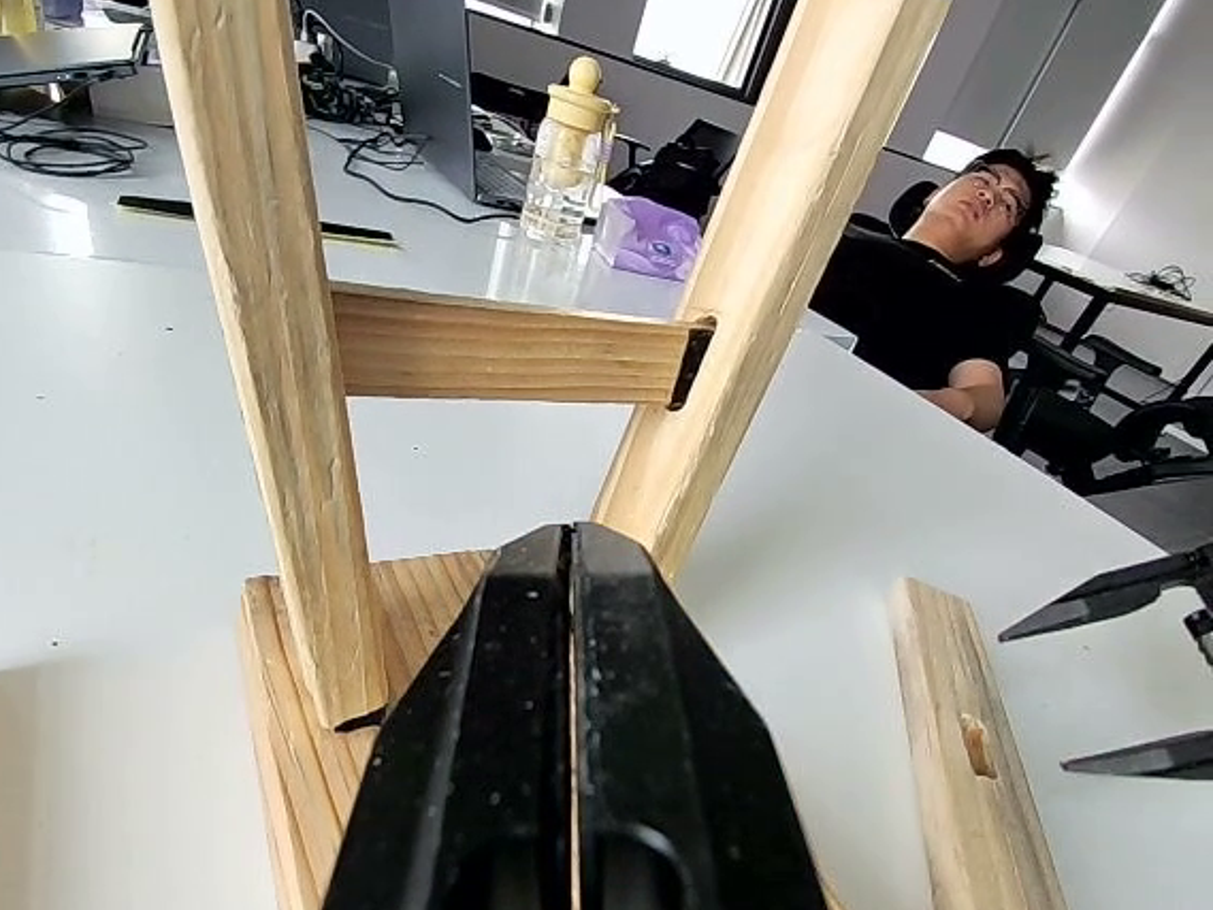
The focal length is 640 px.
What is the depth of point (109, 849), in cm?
16.4
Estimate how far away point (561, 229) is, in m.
0.781
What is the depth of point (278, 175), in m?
0.112
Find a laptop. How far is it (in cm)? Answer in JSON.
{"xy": [429, 22], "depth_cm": 80.3}
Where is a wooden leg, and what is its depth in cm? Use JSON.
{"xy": [864, 22], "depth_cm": 15.8}
